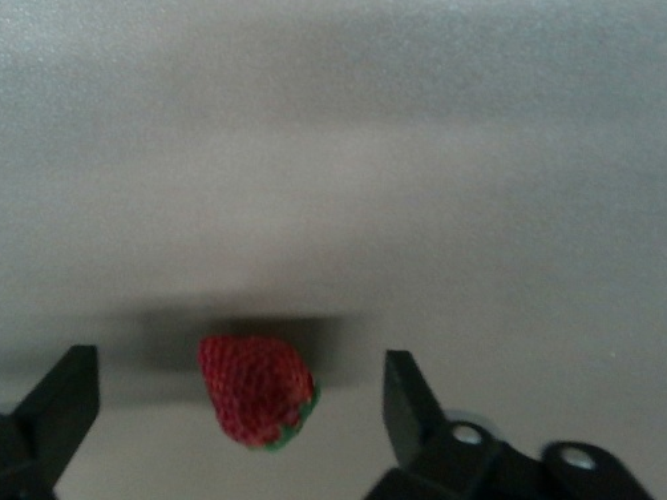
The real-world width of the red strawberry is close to 0.031 m.
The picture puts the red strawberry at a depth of 0.152 m.
